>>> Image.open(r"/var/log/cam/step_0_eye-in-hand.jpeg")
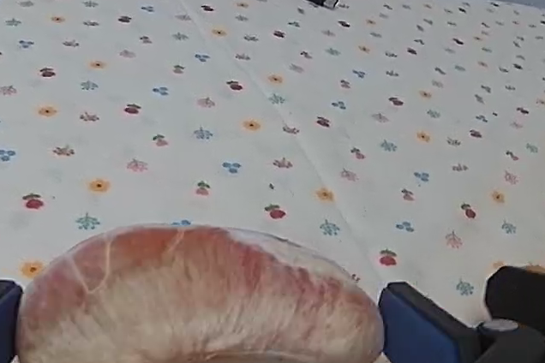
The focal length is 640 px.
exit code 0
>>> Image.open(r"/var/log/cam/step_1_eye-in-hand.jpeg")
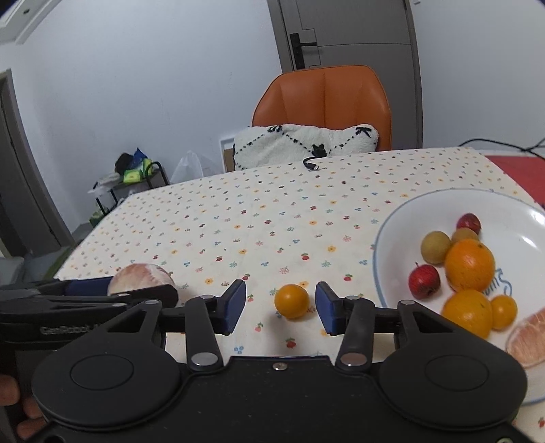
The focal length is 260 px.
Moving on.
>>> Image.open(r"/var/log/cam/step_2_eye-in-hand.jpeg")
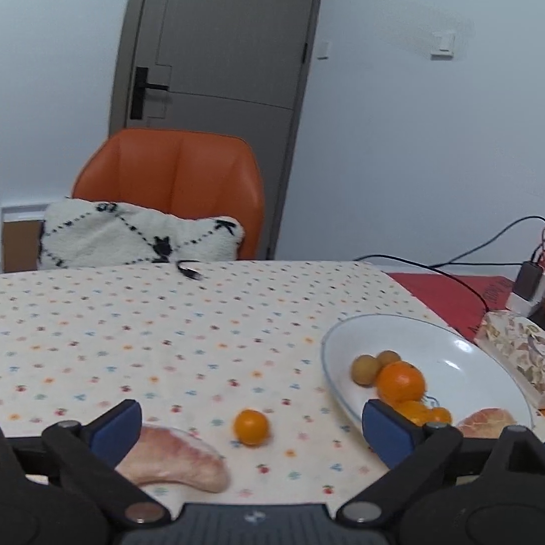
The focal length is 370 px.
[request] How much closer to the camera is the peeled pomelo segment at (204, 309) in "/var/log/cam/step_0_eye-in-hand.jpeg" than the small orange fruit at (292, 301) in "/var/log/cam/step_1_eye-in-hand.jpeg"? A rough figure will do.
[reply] 35 mm
